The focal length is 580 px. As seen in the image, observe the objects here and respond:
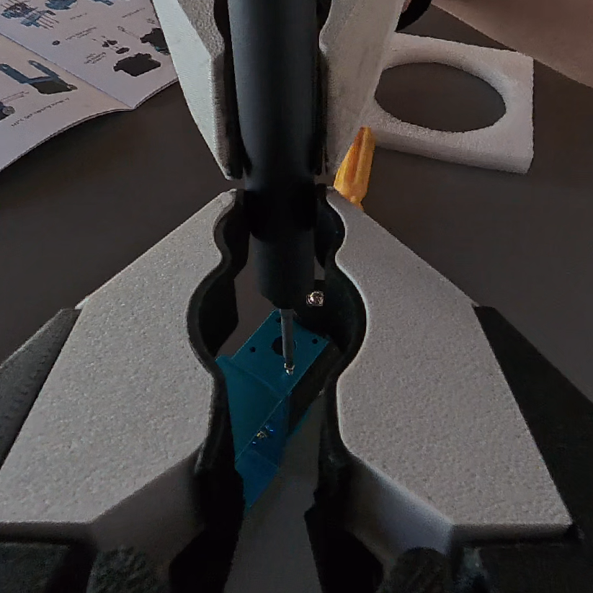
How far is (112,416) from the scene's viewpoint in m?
0.078

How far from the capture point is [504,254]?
0.295 m

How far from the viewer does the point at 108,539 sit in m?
0.066

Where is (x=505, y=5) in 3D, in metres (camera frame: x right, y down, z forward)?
(0.099, -0.140, 0.266)

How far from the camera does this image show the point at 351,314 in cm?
10.0

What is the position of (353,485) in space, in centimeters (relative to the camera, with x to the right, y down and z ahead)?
(0.7, 2.2, 7.3)

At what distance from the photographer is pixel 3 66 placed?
1.159ft

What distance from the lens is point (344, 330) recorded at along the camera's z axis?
10.5 centimetres

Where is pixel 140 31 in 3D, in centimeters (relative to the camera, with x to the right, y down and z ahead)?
(-11.5, -19.7, 40.8)

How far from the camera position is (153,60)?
15.06 inches

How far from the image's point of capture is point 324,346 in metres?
0.201

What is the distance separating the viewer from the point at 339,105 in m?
0.122
